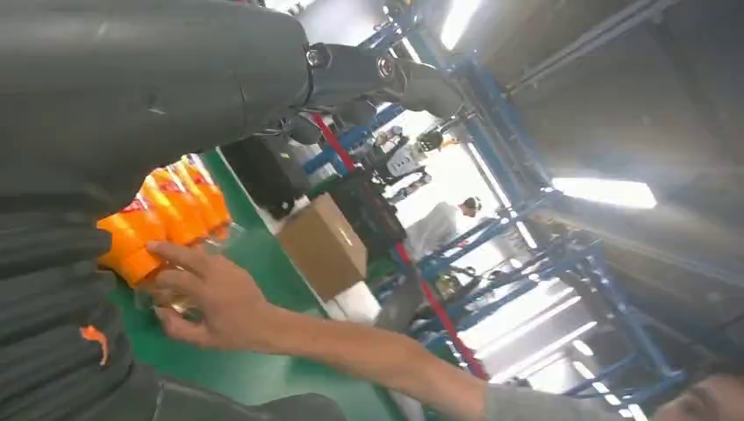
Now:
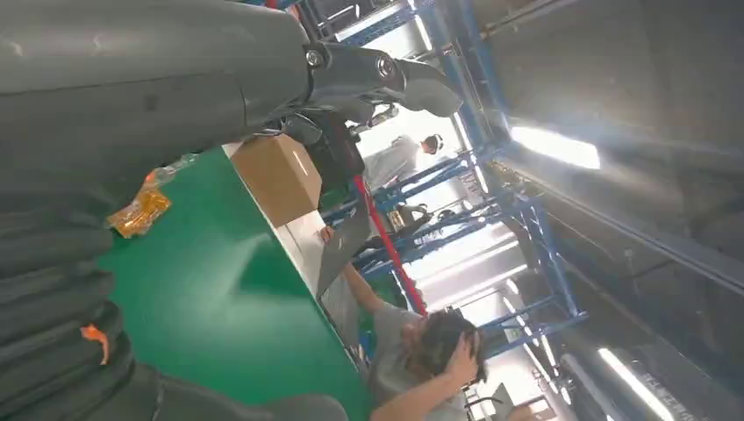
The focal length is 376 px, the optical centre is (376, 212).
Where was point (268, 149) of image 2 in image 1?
[311, 223]
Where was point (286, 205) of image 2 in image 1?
[333, 277]
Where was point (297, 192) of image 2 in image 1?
[343, 263]
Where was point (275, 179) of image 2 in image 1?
[320, 252]
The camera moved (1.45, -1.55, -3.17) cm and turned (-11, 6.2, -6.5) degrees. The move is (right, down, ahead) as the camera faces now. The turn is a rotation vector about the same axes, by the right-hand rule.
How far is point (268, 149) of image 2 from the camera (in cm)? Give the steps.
Match in image 1: (311, 223)
Lens distortion: small
With the camera's turn undone = (311, 223) rotated by (11, -6.2, 6.5) degrees = (270, 140)
Parallax in y = 140 - 149 = -9 px, too small to triangulate
Depth ~ 85.1 cm
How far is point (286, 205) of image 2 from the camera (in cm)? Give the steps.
Match in image 1: (333, 277)
Lens distortion: small
With the camera's turn undone = (333, 277) rotated by (11, -6.2, 6.5) degrees = (289, 197)
Parallax in y = 197 - 205 = -8 px, too small to triangulate
Depth ~ 89.1 cm
